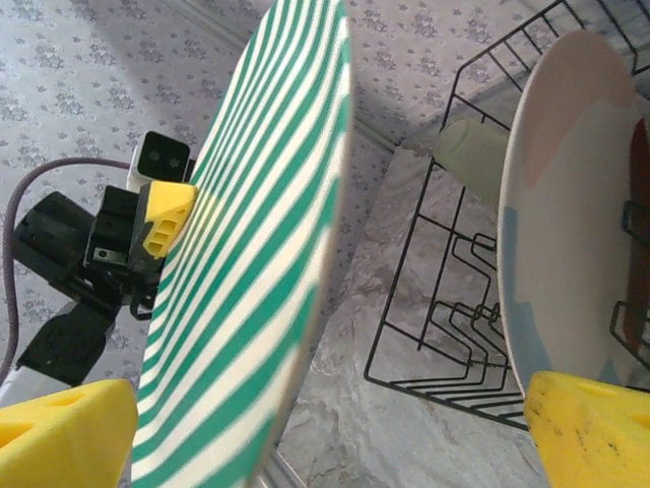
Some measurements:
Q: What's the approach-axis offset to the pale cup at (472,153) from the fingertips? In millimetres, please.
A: 368
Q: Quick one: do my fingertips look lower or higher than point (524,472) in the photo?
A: higher
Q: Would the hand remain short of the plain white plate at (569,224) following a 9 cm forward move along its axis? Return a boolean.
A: true
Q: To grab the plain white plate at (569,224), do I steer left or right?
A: right
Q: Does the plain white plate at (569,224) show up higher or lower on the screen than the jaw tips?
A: higher
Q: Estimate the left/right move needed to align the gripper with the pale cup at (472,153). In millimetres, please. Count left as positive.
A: -162
